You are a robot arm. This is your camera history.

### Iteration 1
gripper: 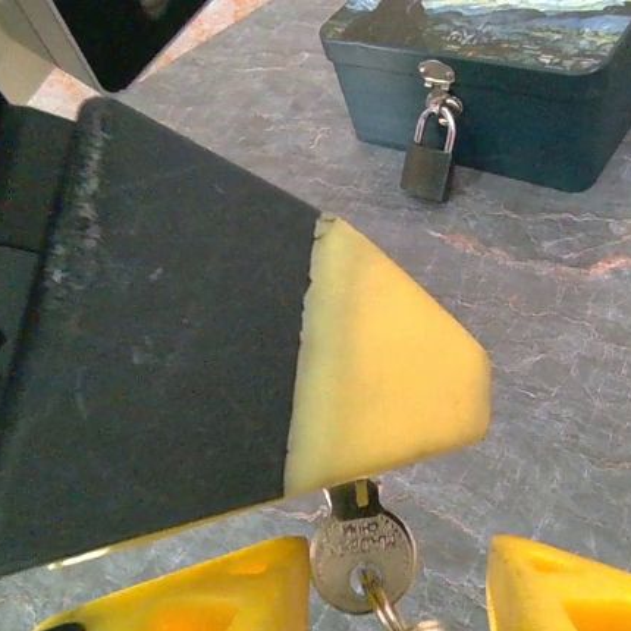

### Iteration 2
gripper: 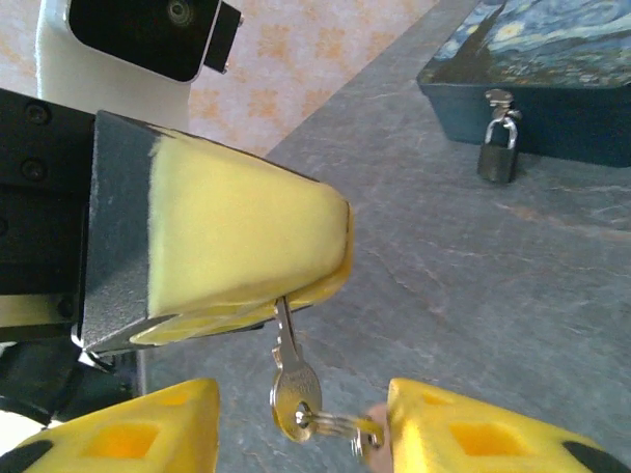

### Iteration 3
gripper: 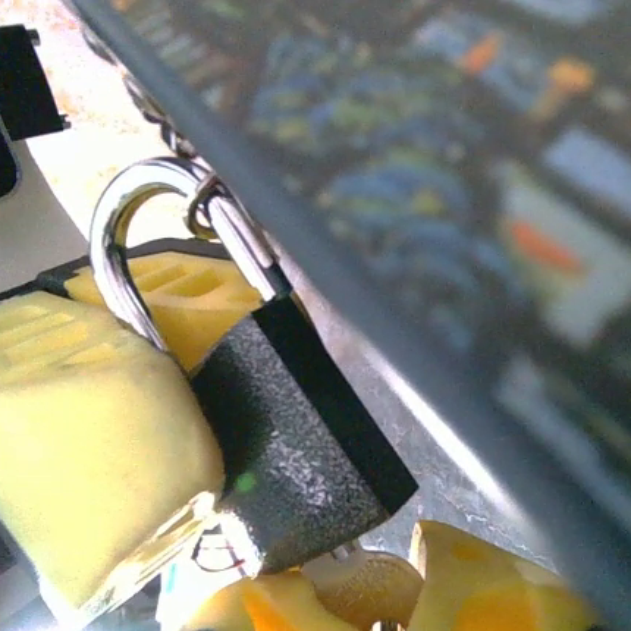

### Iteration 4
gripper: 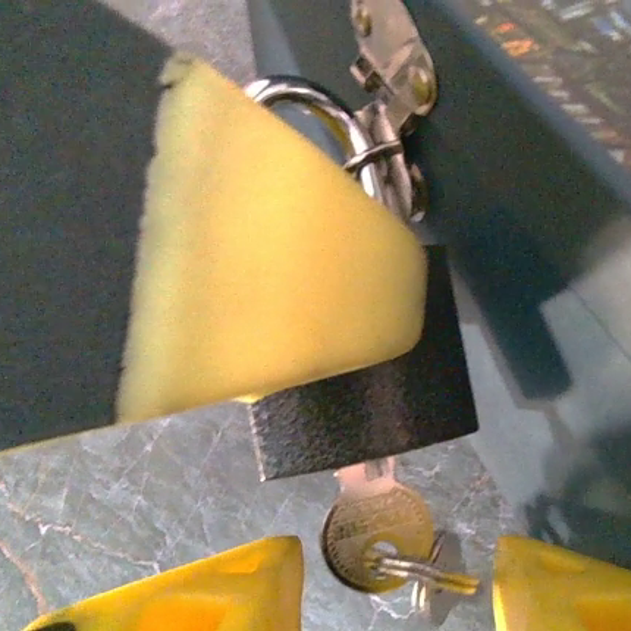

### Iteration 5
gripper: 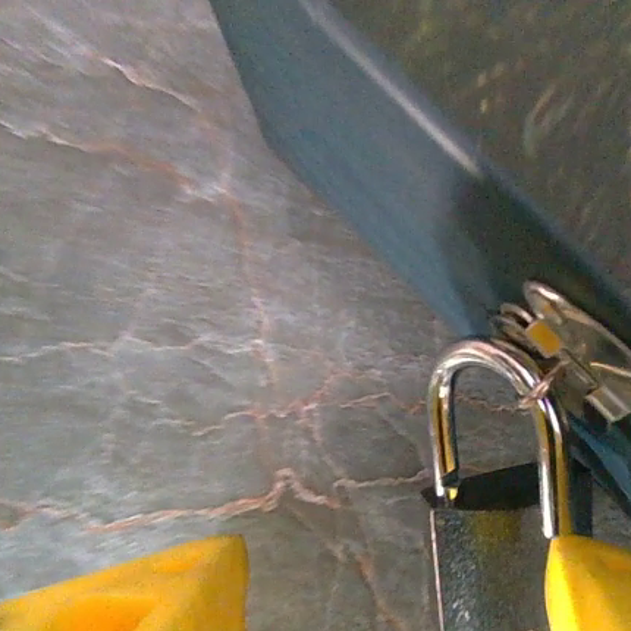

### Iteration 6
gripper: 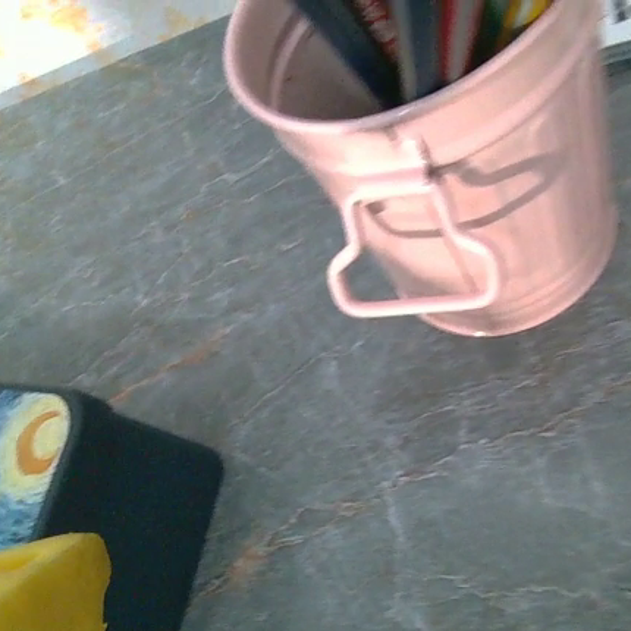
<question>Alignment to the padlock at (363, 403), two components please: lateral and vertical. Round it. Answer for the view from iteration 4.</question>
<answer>Correction is 0 cm to the left and 3 cm up.</answer>
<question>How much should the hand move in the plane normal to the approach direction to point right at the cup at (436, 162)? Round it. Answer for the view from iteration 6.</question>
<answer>About 1 cm to the right and 5 cm up.</answer>
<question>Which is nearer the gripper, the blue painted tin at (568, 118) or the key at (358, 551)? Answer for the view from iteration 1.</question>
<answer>The key is nearer.</answer>
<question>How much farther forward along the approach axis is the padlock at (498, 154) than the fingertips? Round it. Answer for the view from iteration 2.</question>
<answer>Approximately 26 cm.</answer>
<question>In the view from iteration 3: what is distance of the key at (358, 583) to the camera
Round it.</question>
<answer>Depth: 7 cm.</answer>
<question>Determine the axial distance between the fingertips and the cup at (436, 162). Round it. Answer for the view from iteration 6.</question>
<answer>The cup at (436, 162) is 6 cm ahead.</answer>
